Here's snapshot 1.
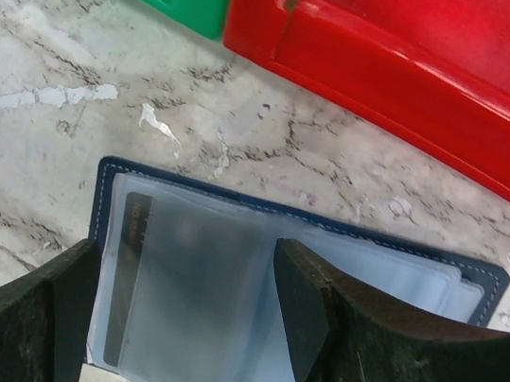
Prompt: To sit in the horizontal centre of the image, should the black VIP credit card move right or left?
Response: Right.

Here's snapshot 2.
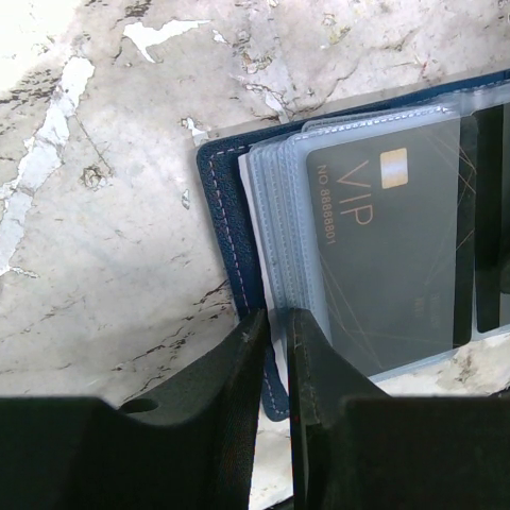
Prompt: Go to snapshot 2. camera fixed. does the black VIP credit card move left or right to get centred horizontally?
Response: Left.

